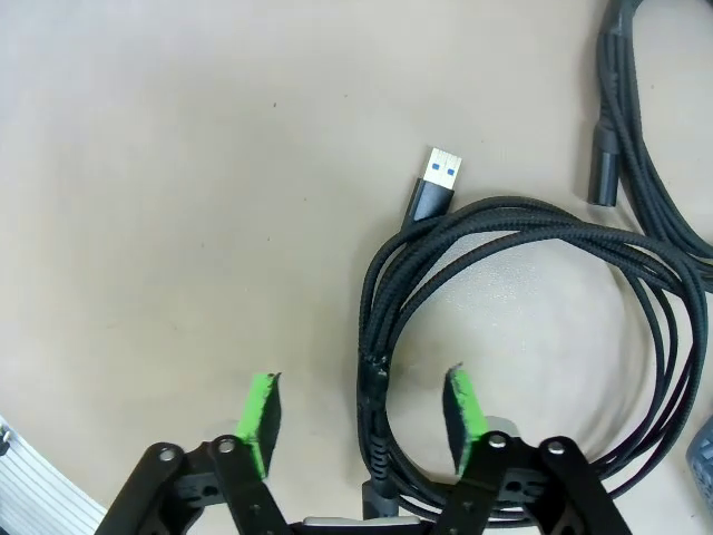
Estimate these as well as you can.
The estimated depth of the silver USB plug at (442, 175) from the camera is 5.5 inches.
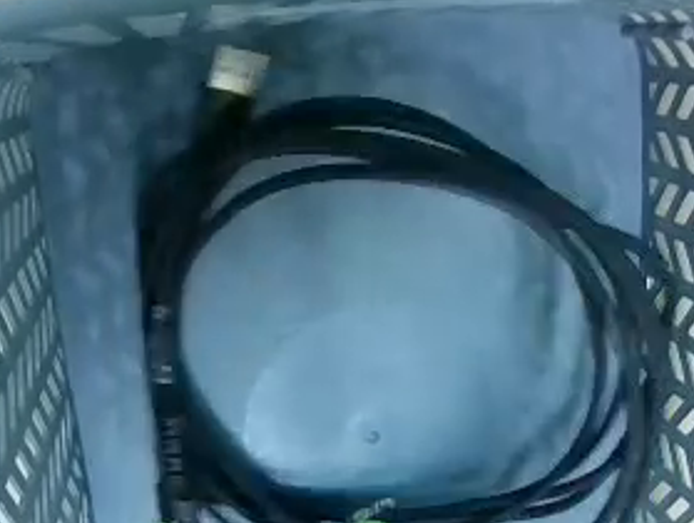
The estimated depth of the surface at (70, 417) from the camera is 10.9 inches.
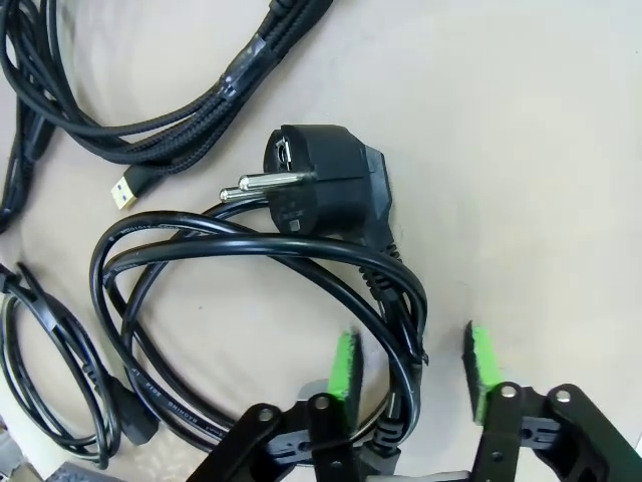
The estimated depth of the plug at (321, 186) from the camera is 4.2 inches.
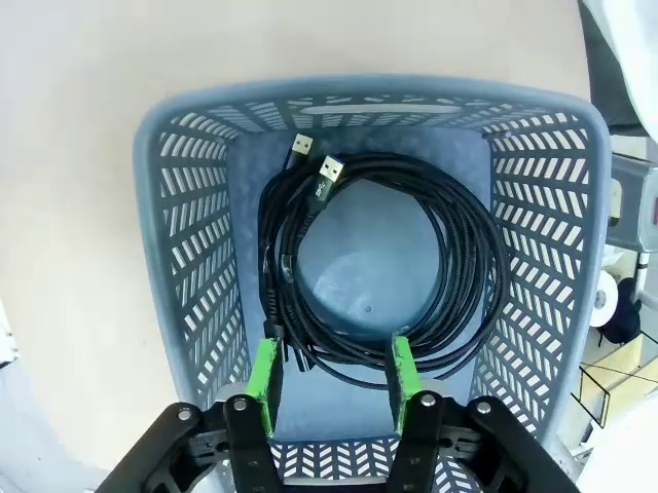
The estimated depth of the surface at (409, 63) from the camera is 9.6 inches.
